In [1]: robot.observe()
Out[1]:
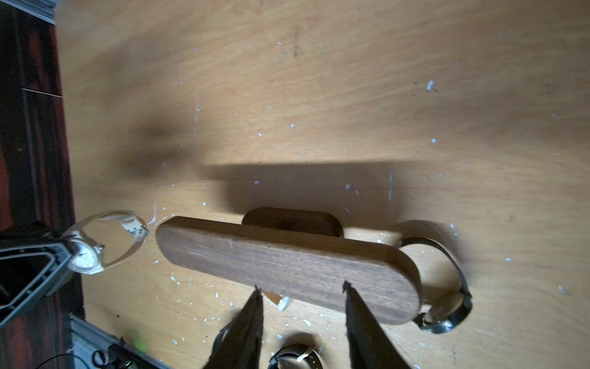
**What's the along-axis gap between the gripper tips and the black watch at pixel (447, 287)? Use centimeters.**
6.5 cm

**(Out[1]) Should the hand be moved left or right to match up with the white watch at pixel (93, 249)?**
left

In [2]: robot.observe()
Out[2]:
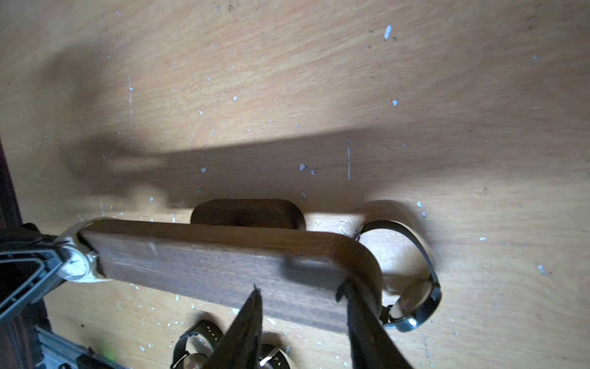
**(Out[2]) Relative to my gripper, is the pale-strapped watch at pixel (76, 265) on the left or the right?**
left

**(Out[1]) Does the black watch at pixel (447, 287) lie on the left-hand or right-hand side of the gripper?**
right

